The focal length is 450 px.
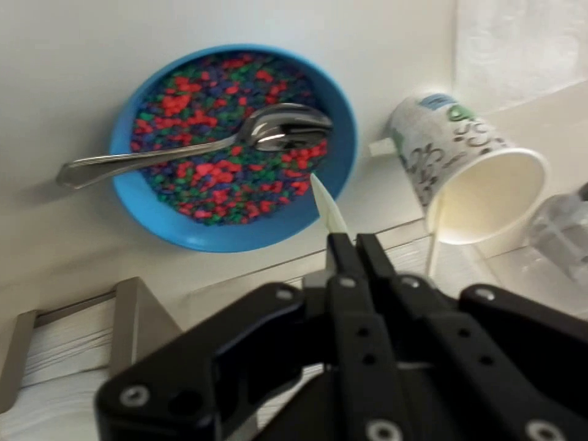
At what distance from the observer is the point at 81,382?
0.403 metres

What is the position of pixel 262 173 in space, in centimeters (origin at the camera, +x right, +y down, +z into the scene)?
(-2.6, -3.8, 35.7)

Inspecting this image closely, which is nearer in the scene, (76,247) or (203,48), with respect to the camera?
(203,48)

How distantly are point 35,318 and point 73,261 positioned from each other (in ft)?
0.290

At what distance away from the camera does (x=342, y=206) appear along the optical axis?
46.0 centimetres

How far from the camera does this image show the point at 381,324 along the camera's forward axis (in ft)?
0.335

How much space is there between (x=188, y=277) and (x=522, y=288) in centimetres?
40.9

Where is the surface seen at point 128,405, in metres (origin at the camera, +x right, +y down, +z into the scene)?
(-0.030, 0.034, 0.081)

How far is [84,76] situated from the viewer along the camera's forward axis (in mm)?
314

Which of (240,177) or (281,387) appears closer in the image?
(281,387)

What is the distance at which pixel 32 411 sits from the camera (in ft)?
1.283

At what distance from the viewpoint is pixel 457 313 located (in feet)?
0.350

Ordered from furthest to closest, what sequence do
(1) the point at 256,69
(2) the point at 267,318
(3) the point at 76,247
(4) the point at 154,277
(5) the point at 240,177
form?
(4) the point at 154,277 → (3) the point at 76,247 → (5) the point at 240,177 → (1) the point at 256,69 → (2) the point at 267,318

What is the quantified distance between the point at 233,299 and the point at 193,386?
0.440 m

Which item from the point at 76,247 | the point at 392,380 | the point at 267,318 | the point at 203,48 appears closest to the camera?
the point at 392,380

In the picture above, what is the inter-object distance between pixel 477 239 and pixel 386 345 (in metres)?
0.291

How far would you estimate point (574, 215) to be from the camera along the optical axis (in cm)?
51.2

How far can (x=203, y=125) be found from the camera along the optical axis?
0.315 meters

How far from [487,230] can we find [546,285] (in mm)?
255

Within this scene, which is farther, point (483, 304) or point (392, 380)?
point (483, 304)

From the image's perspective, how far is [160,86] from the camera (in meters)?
0.288

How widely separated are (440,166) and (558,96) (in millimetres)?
187

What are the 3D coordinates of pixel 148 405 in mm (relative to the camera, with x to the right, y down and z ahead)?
(-27, 34, 81)
